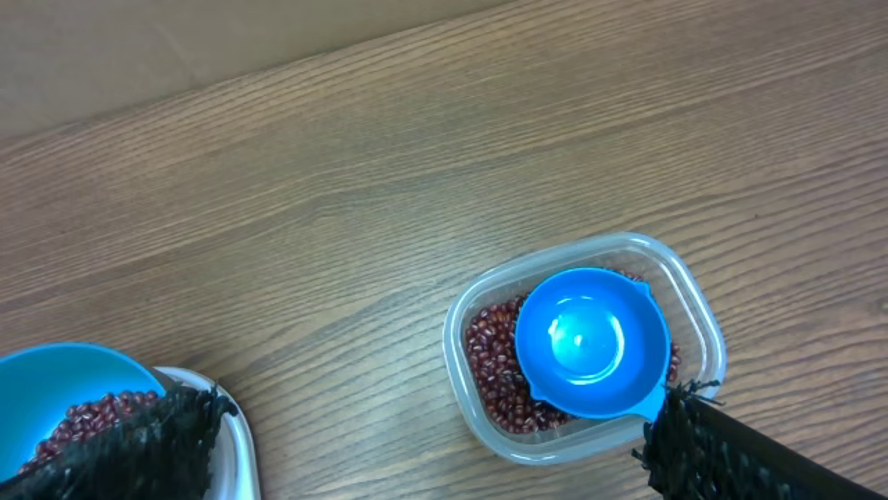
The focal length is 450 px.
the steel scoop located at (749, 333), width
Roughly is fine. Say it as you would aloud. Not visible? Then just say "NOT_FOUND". NOT_FOUND
